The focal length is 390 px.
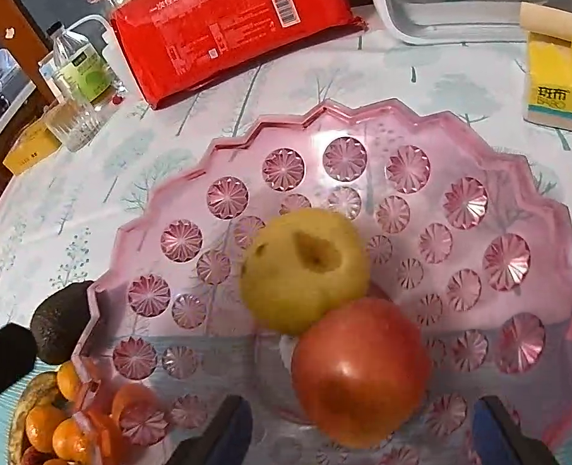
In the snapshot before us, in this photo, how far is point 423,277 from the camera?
0.211 meters

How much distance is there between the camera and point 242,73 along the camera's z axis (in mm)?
479

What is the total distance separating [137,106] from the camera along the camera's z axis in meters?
0.560

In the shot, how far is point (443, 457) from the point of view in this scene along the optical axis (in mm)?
134

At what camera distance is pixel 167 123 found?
47.2 centimetres

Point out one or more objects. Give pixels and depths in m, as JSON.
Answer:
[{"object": "pink scalloped dish", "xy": [543, 217], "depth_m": 0.150}, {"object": "yellow pear", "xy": [305, 268], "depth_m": 0.190}]

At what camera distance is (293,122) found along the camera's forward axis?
25.4cm

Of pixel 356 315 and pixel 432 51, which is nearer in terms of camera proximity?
pixel 356 315

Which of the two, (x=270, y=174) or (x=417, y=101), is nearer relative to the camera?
(x=270, y=174)

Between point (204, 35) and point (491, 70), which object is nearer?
point (491, 70)

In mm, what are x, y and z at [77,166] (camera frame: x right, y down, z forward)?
(-324, -112, 531)

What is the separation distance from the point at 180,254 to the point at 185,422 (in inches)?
4.34

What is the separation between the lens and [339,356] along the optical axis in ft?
0.493

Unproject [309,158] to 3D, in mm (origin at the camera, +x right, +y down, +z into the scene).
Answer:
(14, -50, 256)

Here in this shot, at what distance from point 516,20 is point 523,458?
438mm

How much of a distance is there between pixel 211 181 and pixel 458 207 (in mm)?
163

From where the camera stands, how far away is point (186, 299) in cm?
25.0

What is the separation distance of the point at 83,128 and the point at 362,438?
61.8 centimetres
